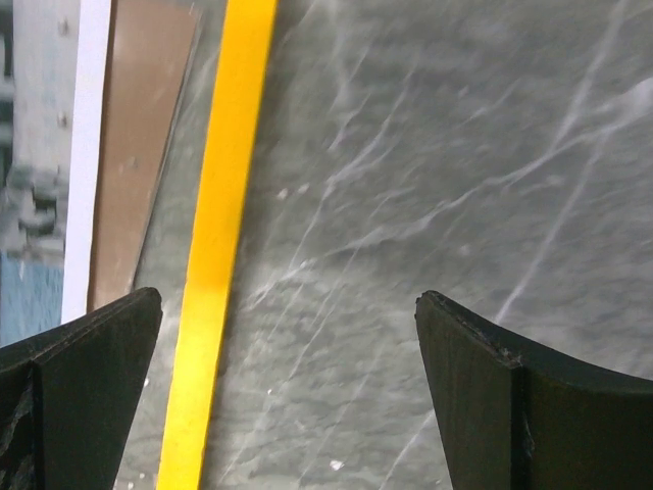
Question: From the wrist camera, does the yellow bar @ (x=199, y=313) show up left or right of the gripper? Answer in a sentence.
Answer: Horizontally, the yellow bar is offset from the gripper to the left.

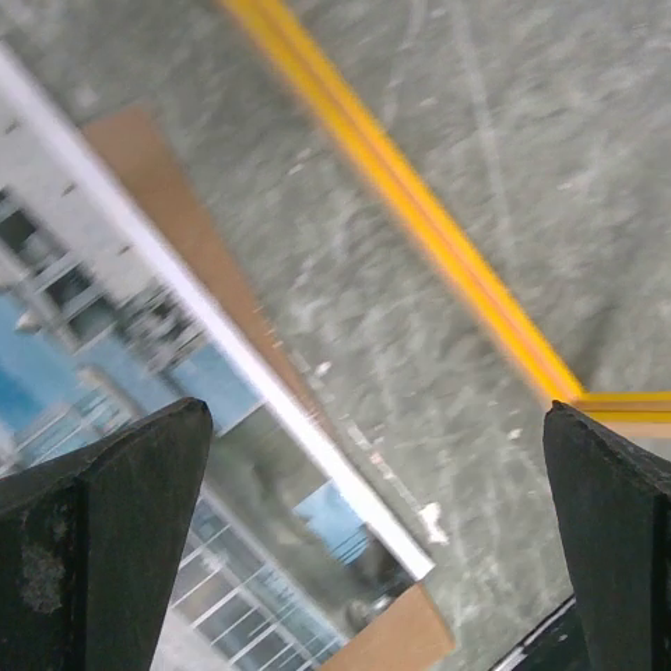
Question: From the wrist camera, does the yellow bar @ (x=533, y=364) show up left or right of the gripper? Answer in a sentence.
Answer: Horizontally, the yellow bar @ (x=533, y=364) is offset from the gripper to the right.

